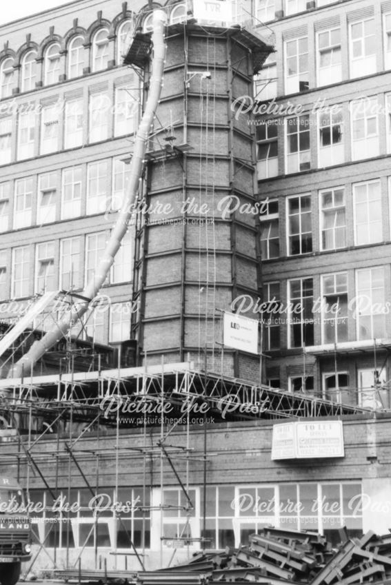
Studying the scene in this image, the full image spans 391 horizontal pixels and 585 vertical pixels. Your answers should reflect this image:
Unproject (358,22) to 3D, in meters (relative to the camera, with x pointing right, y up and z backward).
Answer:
(7.37, 12.19, -43.97)

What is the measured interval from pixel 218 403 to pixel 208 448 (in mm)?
4010

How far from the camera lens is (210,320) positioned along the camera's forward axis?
123 feet

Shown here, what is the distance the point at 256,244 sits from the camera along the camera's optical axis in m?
40.3

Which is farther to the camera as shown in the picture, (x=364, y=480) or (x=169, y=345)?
(x=169, y=345)

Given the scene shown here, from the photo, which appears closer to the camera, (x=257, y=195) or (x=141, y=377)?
(x=141, y=377)

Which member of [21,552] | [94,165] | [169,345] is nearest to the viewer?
[21,552]

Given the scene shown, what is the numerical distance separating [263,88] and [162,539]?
2508 cm

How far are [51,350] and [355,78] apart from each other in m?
18.1

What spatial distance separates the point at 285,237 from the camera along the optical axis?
43942 mm

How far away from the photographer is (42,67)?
5351 cm

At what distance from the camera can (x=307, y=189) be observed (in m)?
43.8

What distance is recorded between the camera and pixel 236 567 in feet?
72.2

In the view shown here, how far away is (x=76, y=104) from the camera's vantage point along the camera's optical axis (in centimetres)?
5154

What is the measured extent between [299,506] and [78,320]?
19.8m

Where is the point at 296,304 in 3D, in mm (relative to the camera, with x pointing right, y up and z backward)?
(4465, -521, -42982)

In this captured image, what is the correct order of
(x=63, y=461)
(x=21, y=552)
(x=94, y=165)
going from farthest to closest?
1. (x=94, y=165)
2. (x=63, y=461)
3. (x=21, y=552)

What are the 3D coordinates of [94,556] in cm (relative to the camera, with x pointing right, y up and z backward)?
(-308, -808, -2943)

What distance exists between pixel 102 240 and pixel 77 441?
61.8ft

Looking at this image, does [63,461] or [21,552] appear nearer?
[21,552]

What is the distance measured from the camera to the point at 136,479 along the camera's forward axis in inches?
1181

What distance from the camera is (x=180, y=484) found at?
28.9 metres

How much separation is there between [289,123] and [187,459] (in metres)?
21.3
